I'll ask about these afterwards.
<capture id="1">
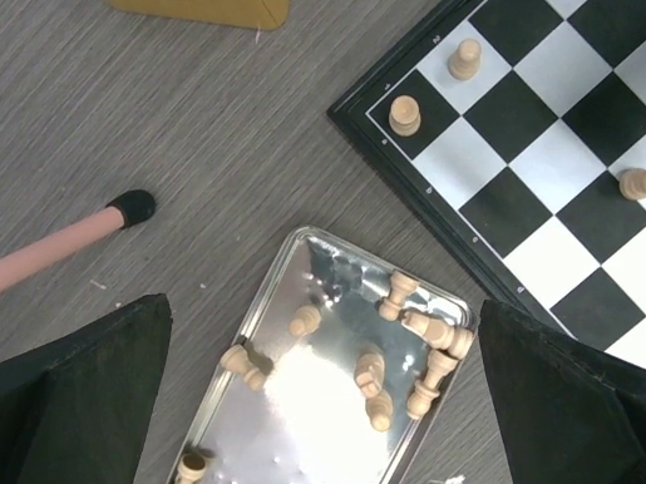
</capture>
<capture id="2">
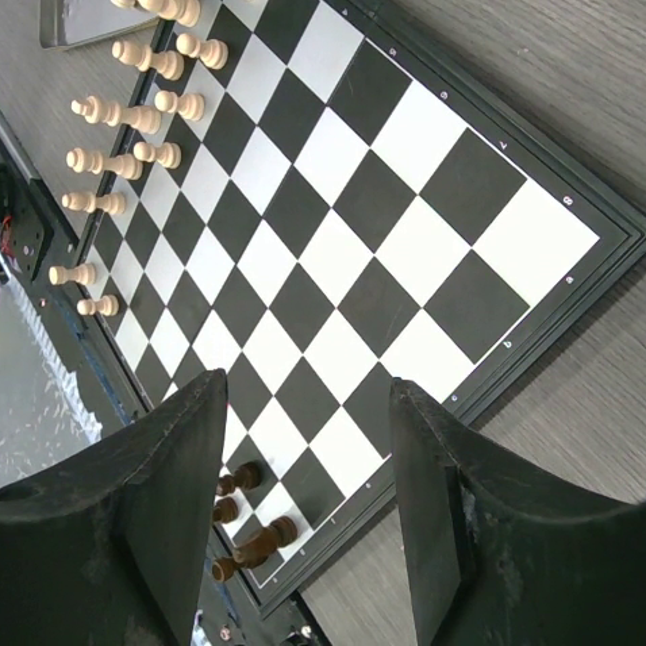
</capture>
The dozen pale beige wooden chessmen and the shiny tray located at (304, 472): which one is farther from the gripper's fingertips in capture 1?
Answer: The shiny tray.
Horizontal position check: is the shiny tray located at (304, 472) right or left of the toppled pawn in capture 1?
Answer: Left.
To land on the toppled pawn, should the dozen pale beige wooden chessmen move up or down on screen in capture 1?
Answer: Up.
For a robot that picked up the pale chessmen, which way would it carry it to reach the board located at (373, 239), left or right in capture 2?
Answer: Right.
